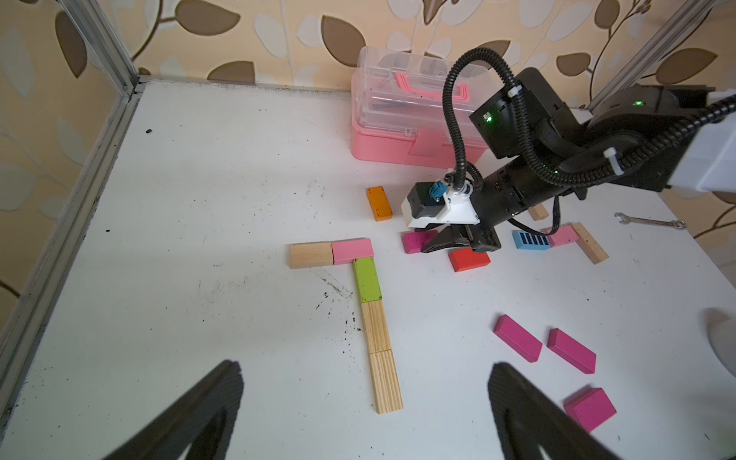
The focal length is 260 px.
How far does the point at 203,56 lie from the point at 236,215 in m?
0.349

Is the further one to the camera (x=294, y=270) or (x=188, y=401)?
(x=294, y=270)

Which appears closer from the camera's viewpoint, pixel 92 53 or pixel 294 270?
pixel 294 270

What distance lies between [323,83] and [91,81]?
413 millimetres

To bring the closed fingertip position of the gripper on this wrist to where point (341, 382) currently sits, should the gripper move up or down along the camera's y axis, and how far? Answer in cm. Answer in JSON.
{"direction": "down", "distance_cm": 12.0}

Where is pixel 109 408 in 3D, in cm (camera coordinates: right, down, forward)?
(-26.1, 17.0, 25.9)

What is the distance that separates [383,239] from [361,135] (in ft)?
0.555

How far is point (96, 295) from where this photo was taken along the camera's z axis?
0.305 metres

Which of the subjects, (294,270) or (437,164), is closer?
(294,270)

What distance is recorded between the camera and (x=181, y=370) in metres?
0.284

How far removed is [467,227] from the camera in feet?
1.107

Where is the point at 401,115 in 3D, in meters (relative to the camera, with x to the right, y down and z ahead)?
(0.055, -0.170, 0.410)

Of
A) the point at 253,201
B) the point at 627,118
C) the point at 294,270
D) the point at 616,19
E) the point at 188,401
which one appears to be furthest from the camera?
the point at 616,19

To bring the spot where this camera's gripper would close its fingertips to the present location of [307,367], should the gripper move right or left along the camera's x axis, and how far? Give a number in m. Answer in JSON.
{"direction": "left", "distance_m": 0.072}

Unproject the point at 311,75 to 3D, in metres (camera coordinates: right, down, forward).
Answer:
(-0.124, -0.320, 0.571)

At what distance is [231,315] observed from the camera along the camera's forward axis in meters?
0.319

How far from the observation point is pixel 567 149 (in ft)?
0.771

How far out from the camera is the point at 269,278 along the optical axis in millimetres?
349

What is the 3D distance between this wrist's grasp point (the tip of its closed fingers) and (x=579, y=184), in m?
0.252

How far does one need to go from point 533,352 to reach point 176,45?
0.775 m

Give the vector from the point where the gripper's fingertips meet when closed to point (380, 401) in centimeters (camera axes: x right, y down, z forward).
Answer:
(1.6, 13.3, 19.6)

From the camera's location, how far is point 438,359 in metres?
0.335

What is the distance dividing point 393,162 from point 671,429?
1.758 feet

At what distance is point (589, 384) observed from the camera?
1.157ft

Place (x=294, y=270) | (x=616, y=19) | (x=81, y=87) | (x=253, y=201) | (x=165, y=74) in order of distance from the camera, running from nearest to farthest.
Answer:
(x=294, y=270) → (x=253, y=201) → (x=81, y=87) → (x=165, y=74) → (x=616, y=19)

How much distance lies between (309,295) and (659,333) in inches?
21.95

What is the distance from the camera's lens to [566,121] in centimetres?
24.8
